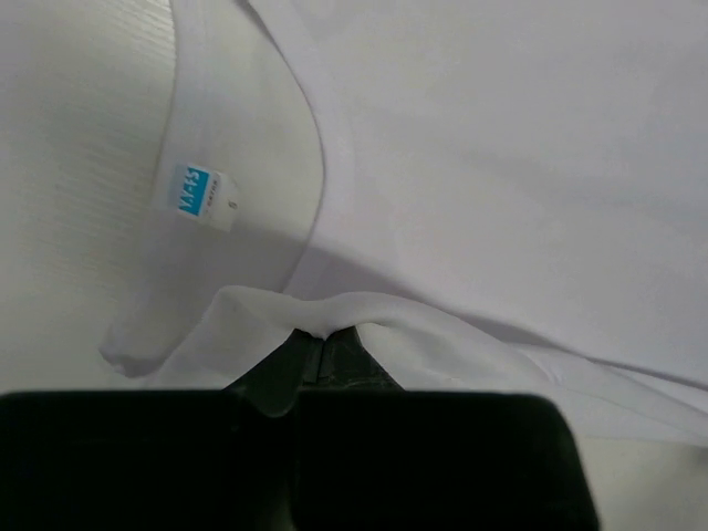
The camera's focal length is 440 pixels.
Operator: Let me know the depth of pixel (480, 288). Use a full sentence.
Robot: Along the camera's viewing axis, pixel (480, 288) is 0.268 m out.
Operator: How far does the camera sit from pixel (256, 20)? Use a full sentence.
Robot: Pixel (256, 20) is at a depth of 0.182 m.
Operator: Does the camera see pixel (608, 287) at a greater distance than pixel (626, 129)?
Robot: Yes
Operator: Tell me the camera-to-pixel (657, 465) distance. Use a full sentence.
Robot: The camera sees pixel (657, 465) at a depth of 0.408 m.
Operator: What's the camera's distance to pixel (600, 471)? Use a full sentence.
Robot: The range from the camera to pixel (600, 471) is 0.386 m.
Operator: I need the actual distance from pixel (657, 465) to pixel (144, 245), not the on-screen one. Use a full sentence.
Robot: Pixel (657, 465) and pixel (144, 245) are 0.483 m apart.
